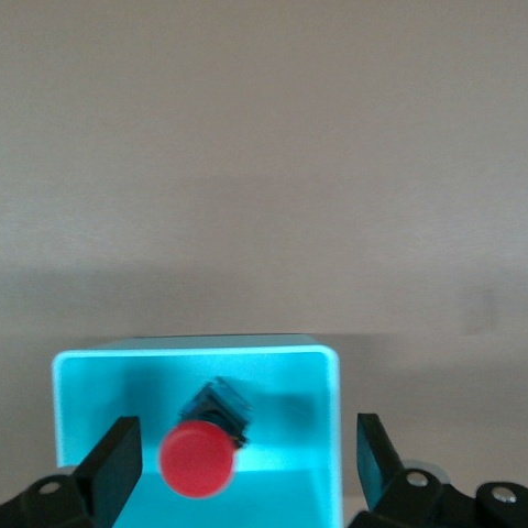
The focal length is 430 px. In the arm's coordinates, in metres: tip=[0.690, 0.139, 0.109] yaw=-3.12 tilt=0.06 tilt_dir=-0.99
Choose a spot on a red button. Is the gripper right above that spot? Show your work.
Red button: at (197, 453)
Where the gripper would land: (267, 355)
Offset right in the image ≈ -0.031 m
Offset up in the image ≈ -0.028 m
Image right, in the arm's axes = (cos(yaw), sin(yaw)) = (cos(-3.12), sin(-3.12)) = (-1.000, -0.022)
Image up, in the arm's axes = (-sin(yaw), cos(yaw)) = (0.022, -1.000)
Move = offset right × image right + offset up × image up = -0.031 × (-1.000, -0.022) + (-0.028) × (0.022, -1.000) = (0.030, 0.029) m
New position = tip + move = (0.690, 0.139) + (0.030, 0.029) = (0.720, 0.168) m
Distance to move = √(0.030² + 0.029²) = 0.042 m
Lined up (within 0.02 m)? 0.042 ≥ 0.02, so no
